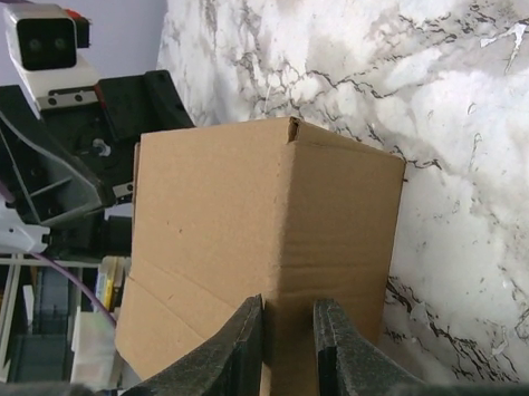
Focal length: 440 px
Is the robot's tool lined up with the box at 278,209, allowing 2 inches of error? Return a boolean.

True

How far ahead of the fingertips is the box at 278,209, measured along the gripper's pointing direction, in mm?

18 millimeters.

